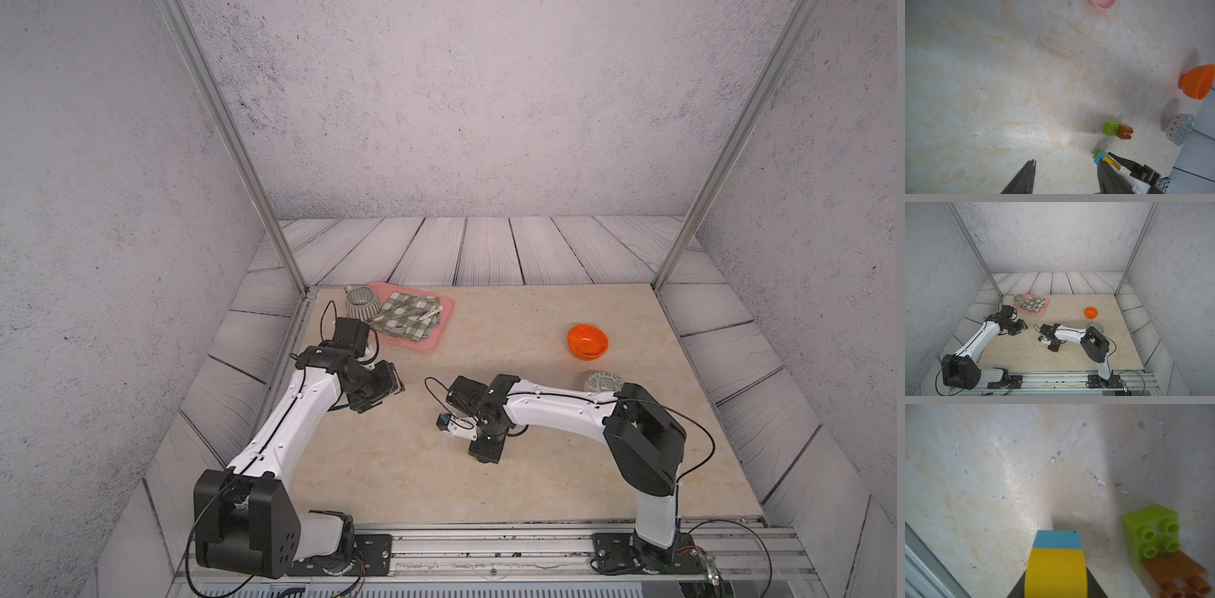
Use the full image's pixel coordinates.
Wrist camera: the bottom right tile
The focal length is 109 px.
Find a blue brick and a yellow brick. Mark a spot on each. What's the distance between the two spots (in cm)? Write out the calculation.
Blue brick: pixel (1057, 540), depth ≈ 7.9 cm
Yellow brick: pixel (1055, 573), depth ≈ 6.4 cm
Difference across the image ≈ 1.4 cm
Depth difference = 7.9 - 6.4 = 1.5 cm
Distance = √(difference across the image² + depth difference²) = √(1.4² + 1.5²) = 2.1 cm
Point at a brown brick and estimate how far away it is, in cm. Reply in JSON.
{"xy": [1173, 565], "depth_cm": 8.1}
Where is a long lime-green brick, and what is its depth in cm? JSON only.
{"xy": [1146, 518], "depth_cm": 8.6}
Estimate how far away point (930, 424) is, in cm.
8.1
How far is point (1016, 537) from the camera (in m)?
0.11
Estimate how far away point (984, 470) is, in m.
0.09
